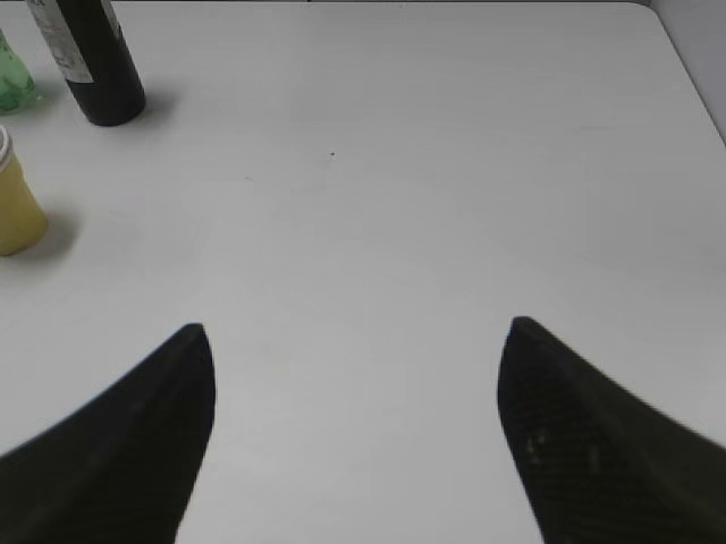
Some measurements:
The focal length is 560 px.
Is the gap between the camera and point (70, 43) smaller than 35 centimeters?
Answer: no
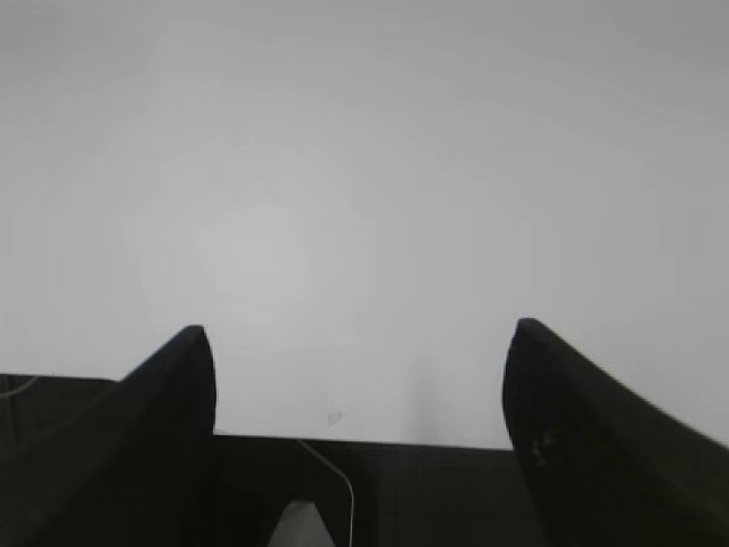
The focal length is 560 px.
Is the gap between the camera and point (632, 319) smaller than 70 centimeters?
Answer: yes
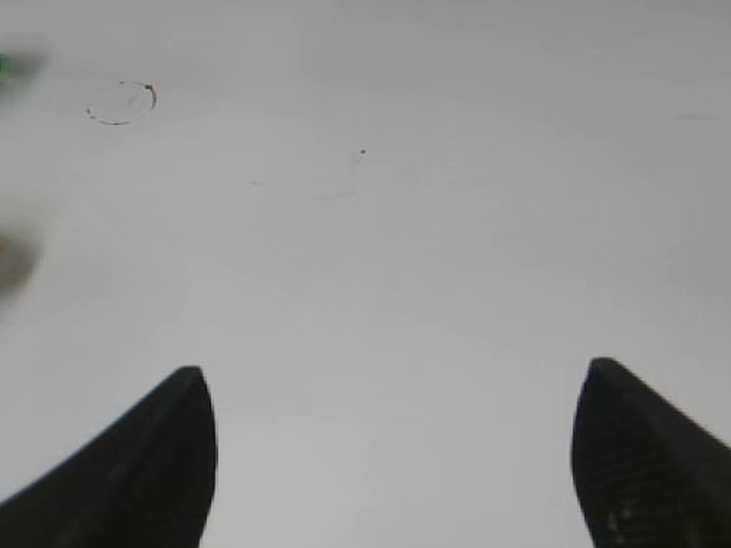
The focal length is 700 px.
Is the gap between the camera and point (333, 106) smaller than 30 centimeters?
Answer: no
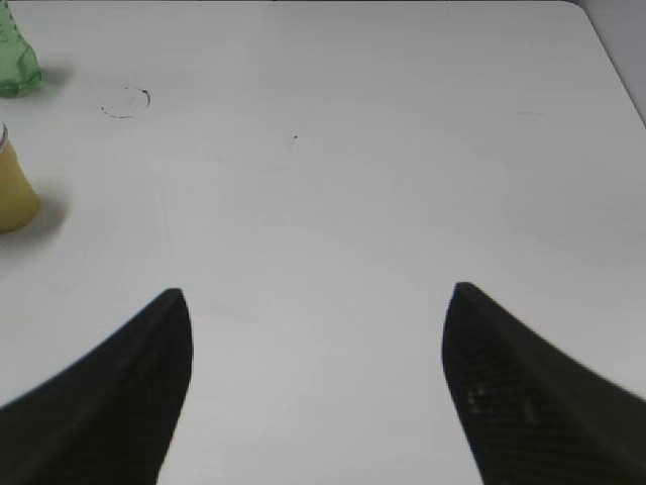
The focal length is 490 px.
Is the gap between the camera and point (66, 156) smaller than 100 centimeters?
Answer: yes
